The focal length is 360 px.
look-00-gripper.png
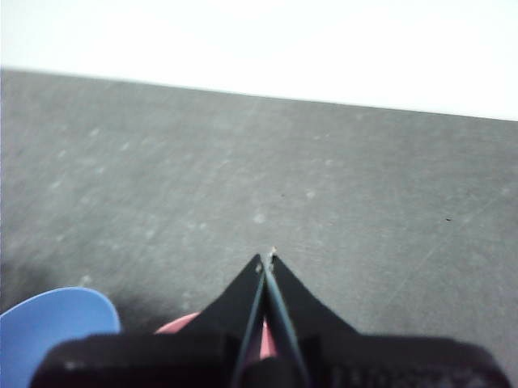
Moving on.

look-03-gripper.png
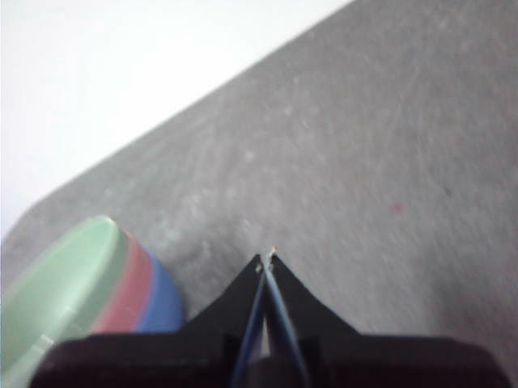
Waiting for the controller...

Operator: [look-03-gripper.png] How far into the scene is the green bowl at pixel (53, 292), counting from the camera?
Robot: The green bowl at pixel (53, 292) sits about 34.3 cm away.
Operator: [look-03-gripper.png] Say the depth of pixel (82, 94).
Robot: 81.4 cm.
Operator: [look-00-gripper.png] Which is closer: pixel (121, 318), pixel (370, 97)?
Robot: Pixel (121, 318), by the look of it.
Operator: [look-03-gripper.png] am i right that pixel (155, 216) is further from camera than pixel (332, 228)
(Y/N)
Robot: Y.
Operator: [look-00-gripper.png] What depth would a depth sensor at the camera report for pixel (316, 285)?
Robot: Close to 42.1 cm.
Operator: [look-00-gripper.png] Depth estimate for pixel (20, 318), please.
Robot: 32.3 cm or so.
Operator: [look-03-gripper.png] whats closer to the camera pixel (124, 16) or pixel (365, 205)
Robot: Looks like pixel (365, 205).
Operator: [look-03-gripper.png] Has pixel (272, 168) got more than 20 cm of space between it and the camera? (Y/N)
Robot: Y.
